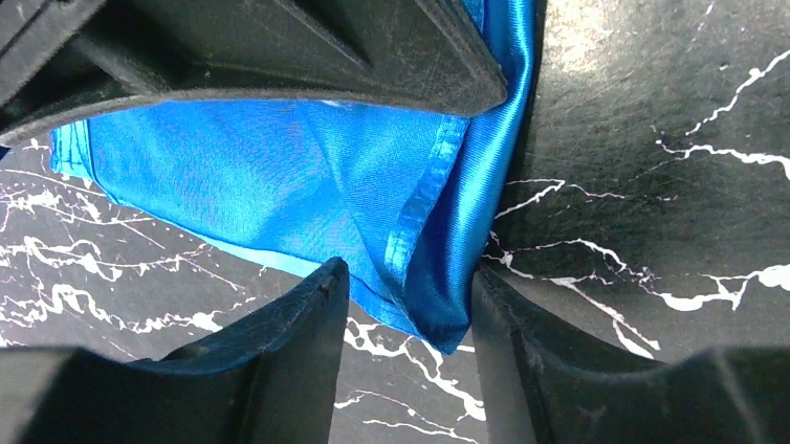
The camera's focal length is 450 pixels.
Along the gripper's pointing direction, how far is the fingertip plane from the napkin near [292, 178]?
0.041 meters
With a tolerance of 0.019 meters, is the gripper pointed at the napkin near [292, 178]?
no
